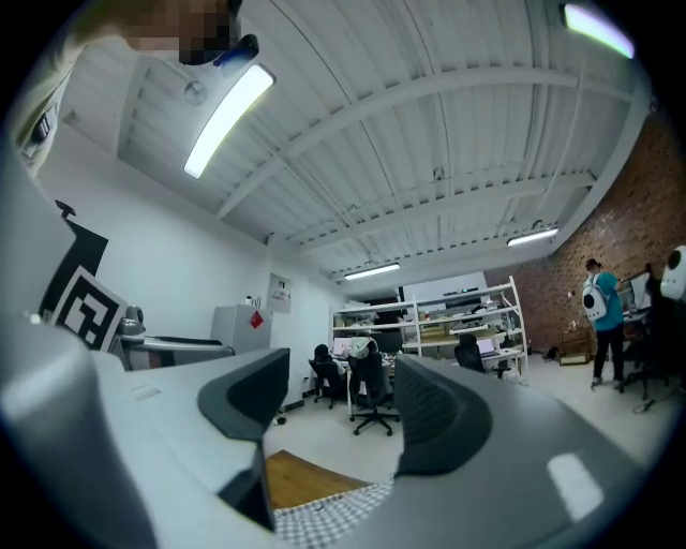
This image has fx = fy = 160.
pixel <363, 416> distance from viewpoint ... 1.52 m
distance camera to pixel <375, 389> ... 1.41 m
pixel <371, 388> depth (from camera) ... 1.43 m
